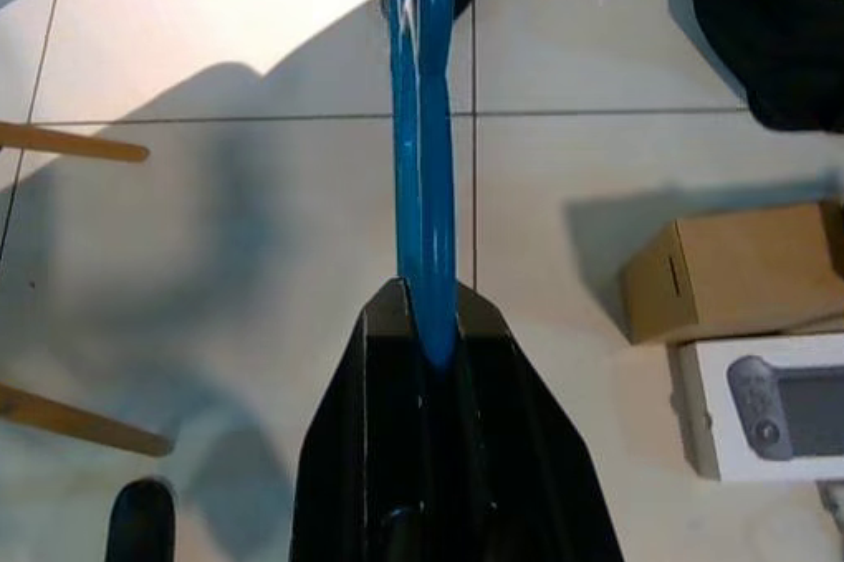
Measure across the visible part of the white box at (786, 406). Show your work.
True size ≈ 11.9 cm
Edges: (785, 338), (789, 480)
Size in the image = √((789 - 785)² + (480 - 338)²) = 142 px
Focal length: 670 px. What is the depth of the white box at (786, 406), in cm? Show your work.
Depth = focal length × true size / size in the image = 670 × 11.9 / 142 = 56.1 cm
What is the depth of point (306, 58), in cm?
82.3
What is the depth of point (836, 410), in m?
0.570
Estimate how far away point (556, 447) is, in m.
0.069
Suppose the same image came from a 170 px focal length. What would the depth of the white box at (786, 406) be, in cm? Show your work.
Depth = focal length × true size / size in the image = 170 × 11.9 / 142 = 14.2 cm
